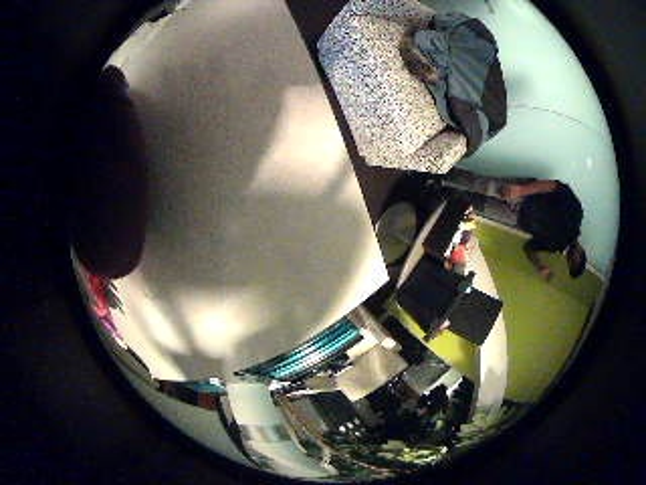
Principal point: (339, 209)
**Question:** Estimate how far from the lens the surface at (259, 104) is.
**Answer:** 72 mm

**Question:** Estimate how far from the lens the surface at (340, 227) is.
**Answer:** 122 mm

**Question:** Estimate how far from the lens the surface at (404, 178) is.
**Answer:** 1274 mm

**Question:** Estimate how far from the lens the white bench located at (253, 203) is.
**Answer:** 86 mm

**Question:** Estimate how far from the lens the surface at (342, 227) is.
**Answer:** 123 mm

**Question:** Estimate how far from the lens the surface at (469, 205) is.
**Answer:** 687 mm

**Question:** Let me know the depth of the surface at (384, 130).
**Answer:** 619 mm

